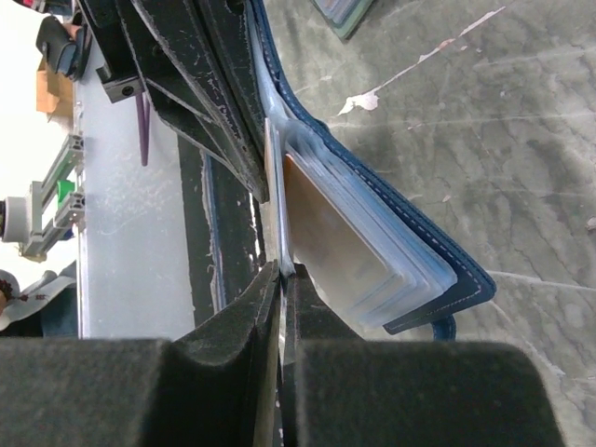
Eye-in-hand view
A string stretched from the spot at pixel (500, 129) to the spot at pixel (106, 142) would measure 63.6 centimeters.
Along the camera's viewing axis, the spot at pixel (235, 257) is 36.8 centimeters out.
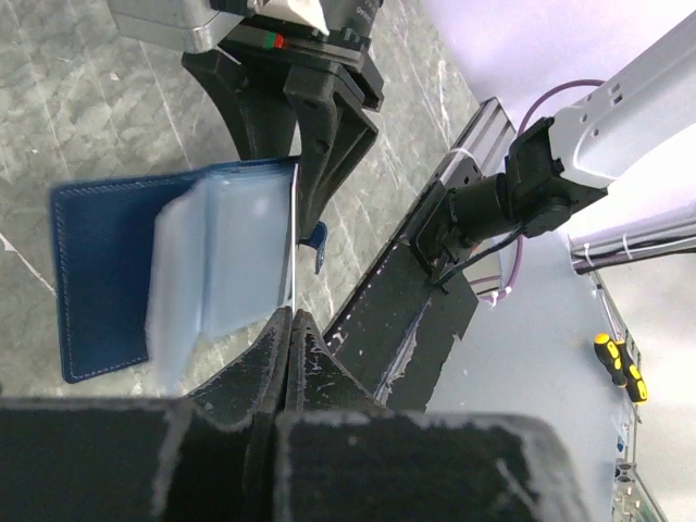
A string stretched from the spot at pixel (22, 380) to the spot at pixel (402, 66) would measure 49.2 centimeters.
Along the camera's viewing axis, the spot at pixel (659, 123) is 35.1 centimeters out.
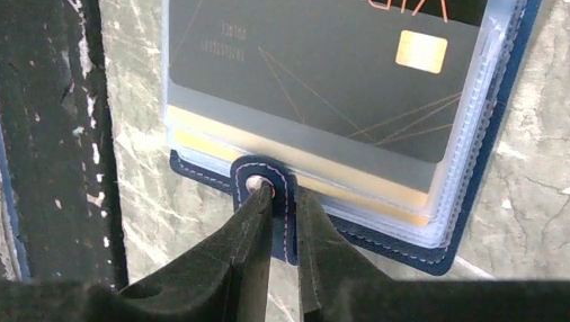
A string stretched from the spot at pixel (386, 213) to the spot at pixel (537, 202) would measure 4.1 centimeters.
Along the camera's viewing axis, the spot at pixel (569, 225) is 13.0 centimeters out.
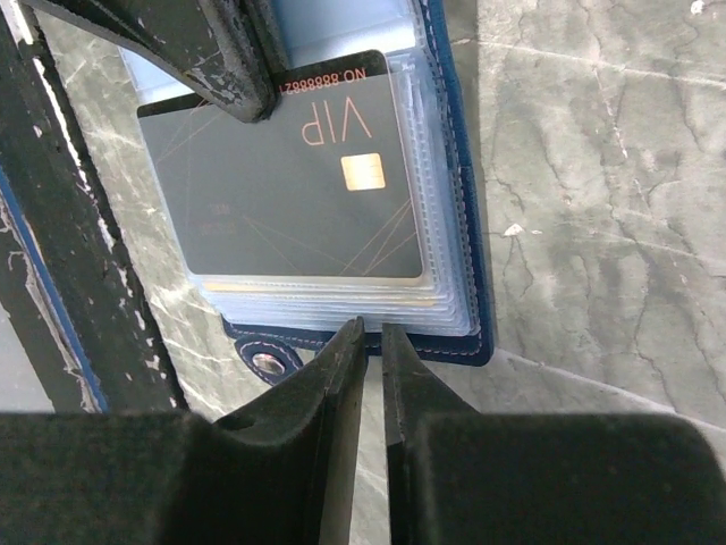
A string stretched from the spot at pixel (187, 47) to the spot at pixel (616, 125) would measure 9.6 centimeters.
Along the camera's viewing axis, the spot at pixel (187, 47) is 11.1 centimeters out.
